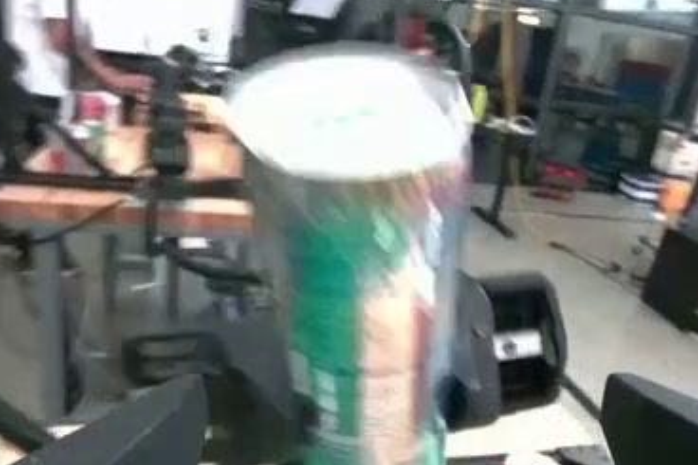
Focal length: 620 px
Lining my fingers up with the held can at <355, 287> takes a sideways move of 1.2 centimetres to the left.
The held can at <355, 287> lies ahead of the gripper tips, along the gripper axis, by 3.7 centimetres.
